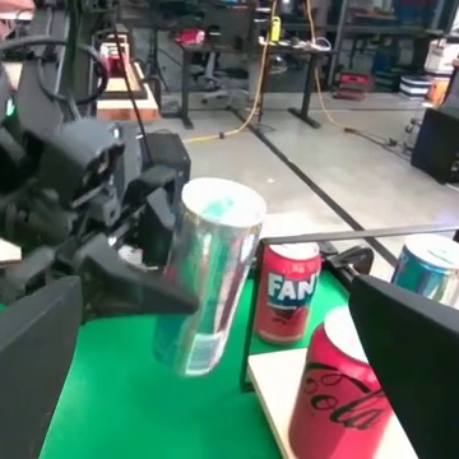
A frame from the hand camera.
nearer jaws the Fanta can located at (287, 291) vs the Coca-Cola can located at (348, 389): The Coca-Cola can.
